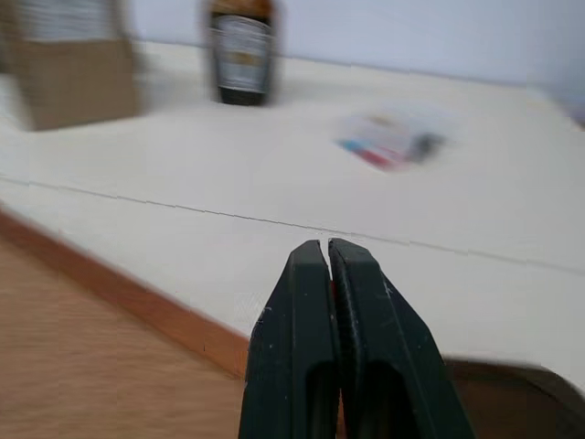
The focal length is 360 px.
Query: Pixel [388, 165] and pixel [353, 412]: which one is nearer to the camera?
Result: Looks like pixel [353, 412].
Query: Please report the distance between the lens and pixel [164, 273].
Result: 20.2 cm.
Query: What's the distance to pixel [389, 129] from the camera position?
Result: Approximately 37.7 cm.
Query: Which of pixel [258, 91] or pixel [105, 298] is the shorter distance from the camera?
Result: It looks like pixel [105, 298] is nearer.
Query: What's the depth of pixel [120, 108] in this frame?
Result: It's 35.0 cm away.
